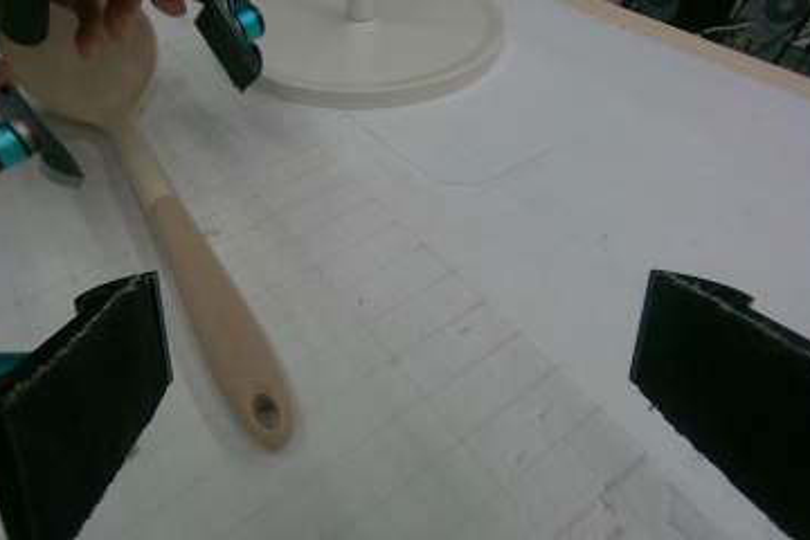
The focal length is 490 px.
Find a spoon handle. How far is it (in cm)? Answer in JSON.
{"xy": [228, 331], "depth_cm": 18.3}
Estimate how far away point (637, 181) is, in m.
0.247
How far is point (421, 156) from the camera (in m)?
0.268
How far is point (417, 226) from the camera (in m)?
0.234
